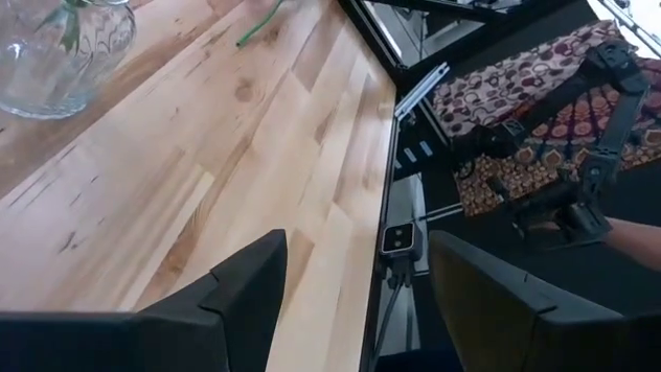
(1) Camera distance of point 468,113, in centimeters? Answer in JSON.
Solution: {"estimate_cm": 331.0}
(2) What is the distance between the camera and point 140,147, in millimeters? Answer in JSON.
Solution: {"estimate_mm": 253}
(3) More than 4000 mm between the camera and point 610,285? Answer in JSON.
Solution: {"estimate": false}
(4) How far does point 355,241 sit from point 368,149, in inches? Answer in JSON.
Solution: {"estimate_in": 6.9}
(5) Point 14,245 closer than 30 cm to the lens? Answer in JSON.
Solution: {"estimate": true}
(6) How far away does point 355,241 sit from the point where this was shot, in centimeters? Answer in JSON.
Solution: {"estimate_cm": 43.1}
